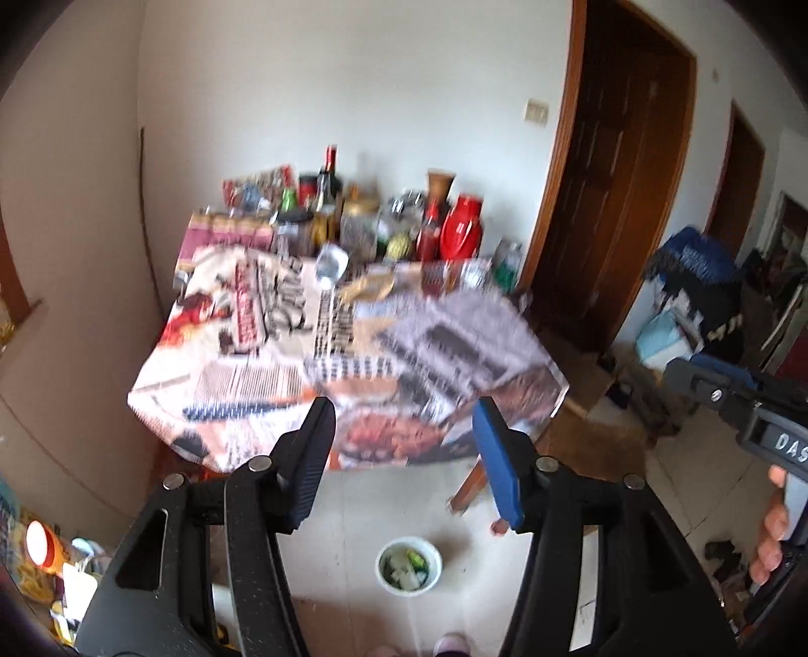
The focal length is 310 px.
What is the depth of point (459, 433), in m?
0.501
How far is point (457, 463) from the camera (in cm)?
111.6
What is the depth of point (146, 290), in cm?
88.5
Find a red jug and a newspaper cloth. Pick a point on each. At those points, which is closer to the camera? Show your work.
Red jug: pixel (461, 236), depth ≈ 73.5 cm
Newspaper cloth: pixel (253, 340), depth ≈ 51.7 cm
Comparison: 51.7 < 73.5
Answer: newspaper cloth
